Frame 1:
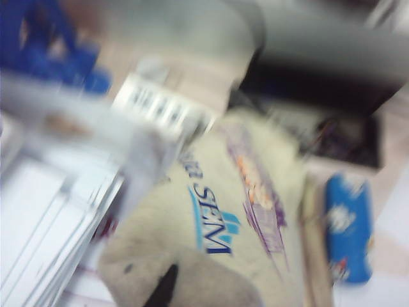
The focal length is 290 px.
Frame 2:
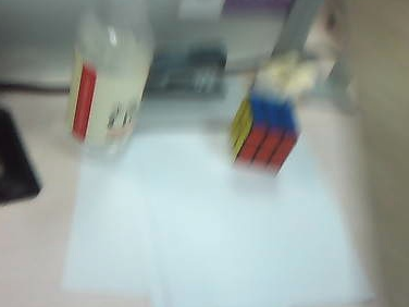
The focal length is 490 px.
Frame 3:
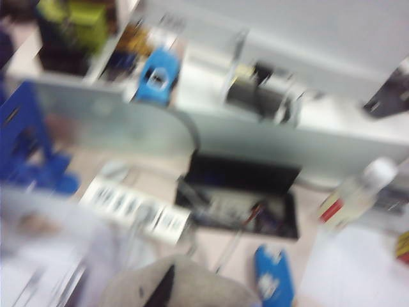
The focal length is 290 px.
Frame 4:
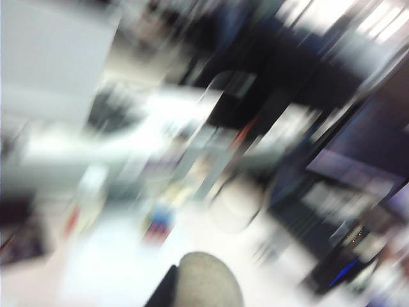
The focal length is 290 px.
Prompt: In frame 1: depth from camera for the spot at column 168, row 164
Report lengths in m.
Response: 0.416 m

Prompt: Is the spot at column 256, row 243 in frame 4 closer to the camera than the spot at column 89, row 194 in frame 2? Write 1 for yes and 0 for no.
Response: 0

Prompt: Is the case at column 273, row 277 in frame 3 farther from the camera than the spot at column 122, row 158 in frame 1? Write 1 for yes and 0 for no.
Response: 1

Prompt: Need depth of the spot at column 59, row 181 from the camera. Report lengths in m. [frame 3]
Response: 0.585 m

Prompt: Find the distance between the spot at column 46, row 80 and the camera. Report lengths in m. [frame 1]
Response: 0.469 m

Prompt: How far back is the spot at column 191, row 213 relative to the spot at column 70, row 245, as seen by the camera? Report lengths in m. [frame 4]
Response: 0.298 m

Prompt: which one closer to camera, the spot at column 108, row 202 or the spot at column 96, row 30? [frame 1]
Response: the spot at column 108, row 202

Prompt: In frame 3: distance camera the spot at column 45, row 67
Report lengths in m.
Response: 0.616 m

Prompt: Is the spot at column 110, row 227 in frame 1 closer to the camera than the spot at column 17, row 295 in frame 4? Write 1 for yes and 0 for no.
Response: 1

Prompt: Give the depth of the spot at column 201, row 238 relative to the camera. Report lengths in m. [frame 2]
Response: 0.459 m

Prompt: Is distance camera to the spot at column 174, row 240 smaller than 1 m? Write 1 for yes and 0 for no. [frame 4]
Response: 1

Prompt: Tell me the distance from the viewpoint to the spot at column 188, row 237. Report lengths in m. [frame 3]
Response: 0.553 m

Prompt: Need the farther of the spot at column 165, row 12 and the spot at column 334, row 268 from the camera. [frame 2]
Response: the spot at column 165, row 12

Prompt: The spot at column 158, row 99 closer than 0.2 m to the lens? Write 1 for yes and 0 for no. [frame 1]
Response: 0

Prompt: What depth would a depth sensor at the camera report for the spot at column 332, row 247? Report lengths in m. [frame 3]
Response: 0.593 m

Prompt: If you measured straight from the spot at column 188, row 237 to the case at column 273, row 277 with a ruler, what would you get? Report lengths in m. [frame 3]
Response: 0.166 m

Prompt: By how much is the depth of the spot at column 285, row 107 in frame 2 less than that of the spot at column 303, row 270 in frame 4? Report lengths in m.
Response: 0.481 m

